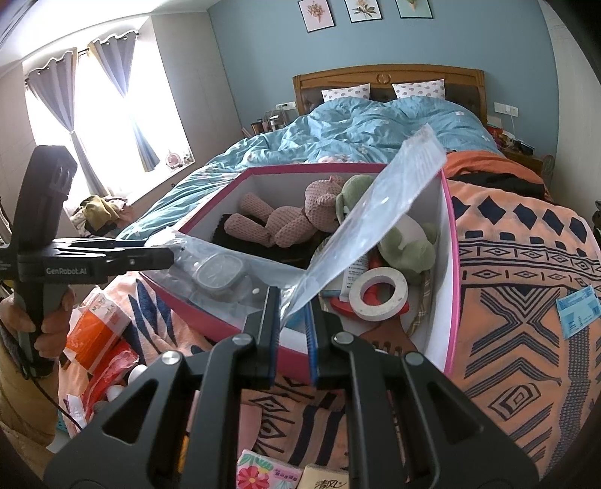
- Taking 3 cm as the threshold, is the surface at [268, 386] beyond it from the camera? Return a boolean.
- True
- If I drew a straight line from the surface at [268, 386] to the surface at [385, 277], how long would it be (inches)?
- Just about 7.3 in.
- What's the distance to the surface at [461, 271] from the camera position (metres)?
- Looks like 0.233 m.
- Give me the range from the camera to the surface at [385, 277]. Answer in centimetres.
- It's roughly 22.2 cm from the lens.
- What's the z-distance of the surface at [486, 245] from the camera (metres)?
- Close to 0.246 m.
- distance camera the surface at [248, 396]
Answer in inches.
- 7.1 in or so.
